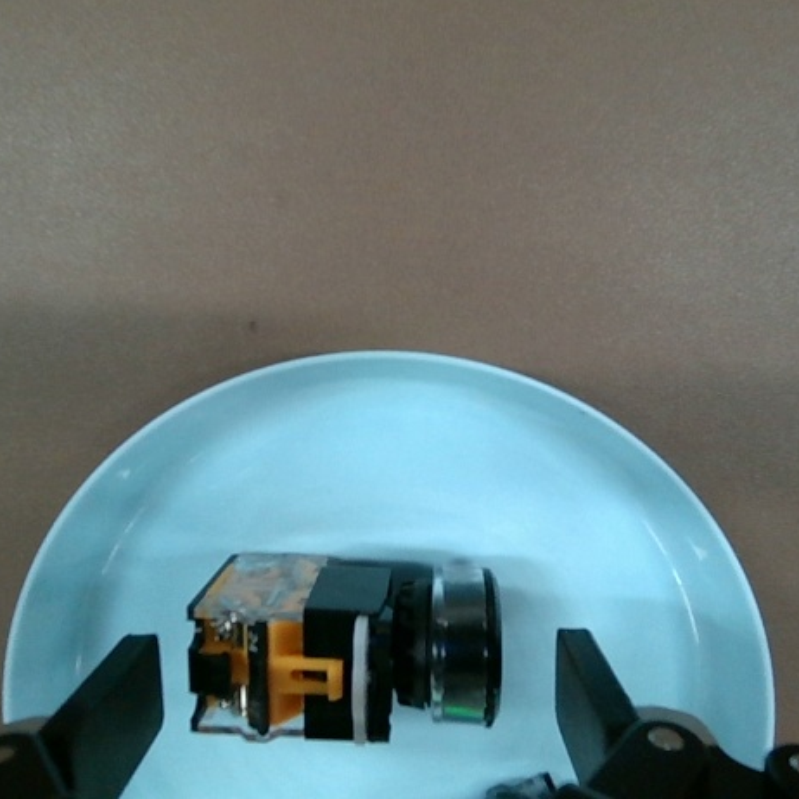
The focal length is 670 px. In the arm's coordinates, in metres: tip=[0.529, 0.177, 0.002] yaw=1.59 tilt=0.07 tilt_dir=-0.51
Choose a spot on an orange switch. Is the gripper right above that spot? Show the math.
Orange switch: pixel (339, 647)
Where the gripper would land: (362, 645)
Offset right in the image ≈ -0.002 m
Offset up in the image ≈ 0.012 m
Image right, in the arm's axes = (cos(yaw), sin(yaw)) = (cos(1.59), sin(1.59)) = (-0.019, 1.000)
Image up, in the arm's axes = (-sin(yaw), cos(yaw)) = (-1.000, -0.019)
Move = offset right × image right + offset up × image up = -0.002 × (-0.019, 1.000) + 0.012 × (-1.000, -0.019) = (-0.012, -0.002) m
Goal = tip + move = (0.529, 0.177) + (-0.012, -0.002) = (0.517, 0.175) m
Length of the move = √((-0.012)² + (-0.002)²) = 0.012 m
Lined up (within 0.02 m)? 0.012 < 0.02, so yes
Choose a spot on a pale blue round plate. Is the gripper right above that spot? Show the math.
Pale blue round plate: pixel (384, 436)
Where the gripper would land: (362, 645)
Offset right in the image ≈ 0.006 m
Offset up in the image ≈ 0.050 m
Image right, in the arm's axes = (cos(yaw), sin(yaw)) = (cos(1.59), sin(1.59)) = (-0.019, 1.000)
Image up, in the arm's axes = (-sin(yaw), cos(yaw)) = (-1.000, -0.019)
Move = offset right × image right + offset up × image up = 0.006 × (-0.019, 1.000) + 0.050 × (-1.000, -0.019) = (-0.050, 0.005) m
Goal = tip + move = (0.529, 0.177) + (-0.050, 0.005) = (0.479, 0.182) m
Length of the move = √((-0.050)² + 0.005²) = 0.050 m
Lined up (within 0.02 m)? 0.050 ≥ 0.02, so no
